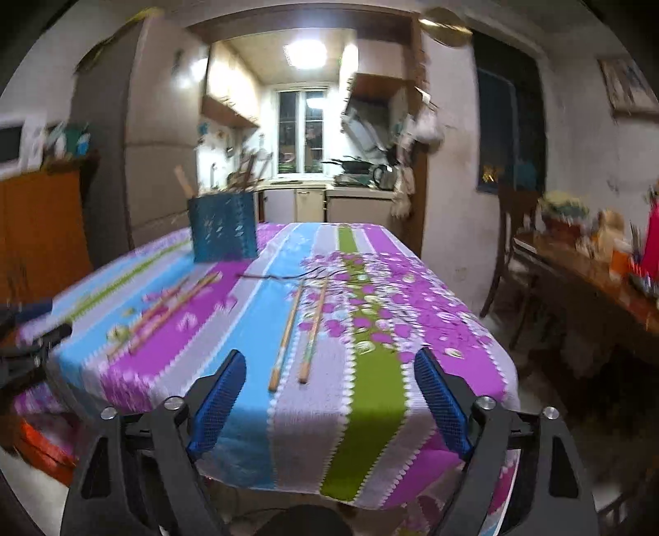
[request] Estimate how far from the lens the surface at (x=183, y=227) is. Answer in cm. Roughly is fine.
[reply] 113 cm
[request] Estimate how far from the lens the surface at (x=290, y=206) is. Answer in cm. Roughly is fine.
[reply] 306 cm
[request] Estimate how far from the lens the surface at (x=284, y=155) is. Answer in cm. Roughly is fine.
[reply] 333 cm
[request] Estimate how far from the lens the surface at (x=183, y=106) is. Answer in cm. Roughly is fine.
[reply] 91 cm
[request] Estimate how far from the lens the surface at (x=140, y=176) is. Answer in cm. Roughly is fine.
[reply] 76 cm
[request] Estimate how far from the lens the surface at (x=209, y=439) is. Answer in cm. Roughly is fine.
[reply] 7 cm
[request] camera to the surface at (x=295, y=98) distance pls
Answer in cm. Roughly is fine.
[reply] 295 cm
